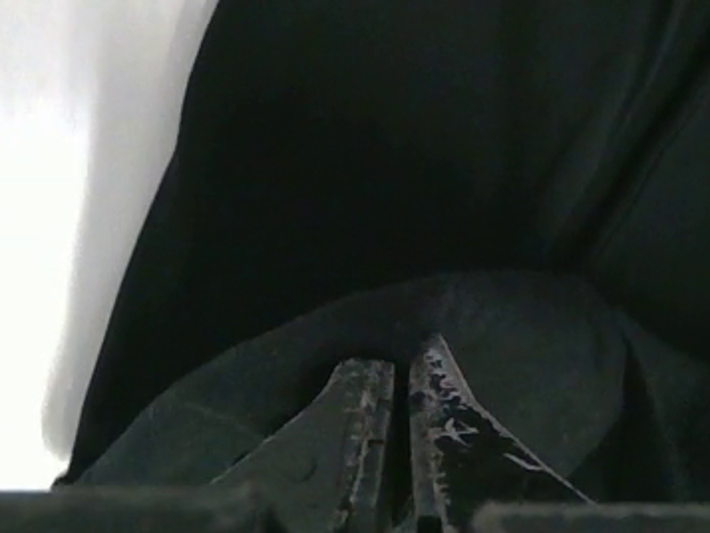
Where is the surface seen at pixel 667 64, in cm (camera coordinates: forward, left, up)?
(22.9, -8.7, 5.6)

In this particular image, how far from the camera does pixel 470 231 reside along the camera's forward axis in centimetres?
24.0

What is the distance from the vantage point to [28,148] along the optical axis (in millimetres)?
204

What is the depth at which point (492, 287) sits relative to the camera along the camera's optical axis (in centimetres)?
23.8

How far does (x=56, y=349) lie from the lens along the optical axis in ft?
0.757

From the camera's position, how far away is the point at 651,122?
23.7cm

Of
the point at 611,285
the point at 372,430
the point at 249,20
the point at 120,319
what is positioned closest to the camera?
the point at 372,430

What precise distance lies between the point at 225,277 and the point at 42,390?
5.8 cm

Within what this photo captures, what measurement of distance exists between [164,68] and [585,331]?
0.455 feet

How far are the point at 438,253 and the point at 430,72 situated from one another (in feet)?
0.174

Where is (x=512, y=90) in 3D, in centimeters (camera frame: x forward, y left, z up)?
(22.2, -4.2, 4.6)

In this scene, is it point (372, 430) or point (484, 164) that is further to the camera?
point (484, 164)

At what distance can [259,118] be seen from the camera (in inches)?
8.37

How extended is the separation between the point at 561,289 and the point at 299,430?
167 mm

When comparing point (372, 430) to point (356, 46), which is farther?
point (356, 46)

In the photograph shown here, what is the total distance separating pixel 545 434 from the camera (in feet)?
0.797

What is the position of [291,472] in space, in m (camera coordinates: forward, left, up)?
(0.085, 0.006, -0.020)

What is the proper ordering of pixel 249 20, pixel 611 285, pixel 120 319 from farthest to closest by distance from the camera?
pixel 611 285 > pixel 120 319 > pixel 249 20

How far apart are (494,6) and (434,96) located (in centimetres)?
2.7

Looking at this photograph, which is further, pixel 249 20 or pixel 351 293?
pixel 351 293

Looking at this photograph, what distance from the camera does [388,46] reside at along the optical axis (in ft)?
0.687

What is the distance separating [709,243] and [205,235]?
0.517ft

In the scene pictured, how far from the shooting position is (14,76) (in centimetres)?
19.7
